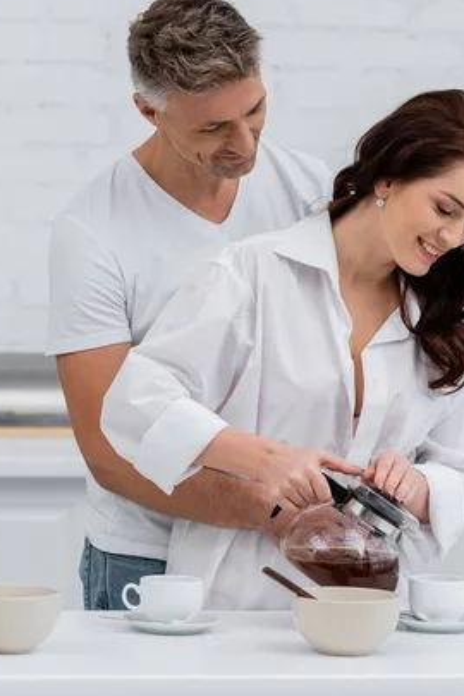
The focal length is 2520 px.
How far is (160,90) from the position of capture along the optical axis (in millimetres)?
4043

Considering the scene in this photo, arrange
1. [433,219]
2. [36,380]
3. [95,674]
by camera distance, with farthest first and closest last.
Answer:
1. [36,380]
2. [433,219]
3. [95,674]

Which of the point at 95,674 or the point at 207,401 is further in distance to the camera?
the point at 207,401

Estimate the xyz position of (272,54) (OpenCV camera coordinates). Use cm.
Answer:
(11, -80, 684)

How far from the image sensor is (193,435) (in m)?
3.54

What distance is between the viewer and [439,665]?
3.14 meters

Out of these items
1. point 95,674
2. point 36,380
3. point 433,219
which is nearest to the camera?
point 95,674

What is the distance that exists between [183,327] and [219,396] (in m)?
0.14

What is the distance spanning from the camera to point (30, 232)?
6709 mm

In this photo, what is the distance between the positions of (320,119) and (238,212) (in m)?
2.63

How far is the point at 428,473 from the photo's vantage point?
12.2ft

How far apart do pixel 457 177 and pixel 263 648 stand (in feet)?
2.72

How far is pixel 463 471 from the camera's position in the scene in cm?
394

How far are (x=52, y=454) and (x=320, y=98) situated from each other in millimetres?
1681

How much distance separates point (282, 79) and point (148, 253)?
109 inches

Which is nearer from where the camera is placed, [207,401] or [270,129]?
[207,401]

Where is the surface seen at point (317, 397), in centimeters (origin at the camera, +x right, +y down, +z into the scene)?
(13, 7, 377)

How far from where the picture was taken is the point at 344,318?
3.83 meters

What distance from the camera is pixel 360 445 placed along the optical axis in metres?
3.80

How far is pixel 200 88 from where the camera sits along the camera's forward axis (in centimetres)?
397

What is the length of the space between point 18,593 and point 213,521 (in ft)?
2.00

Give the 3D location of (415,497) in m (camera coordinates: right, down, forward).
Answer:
(0.27, 0.22, 3.69)
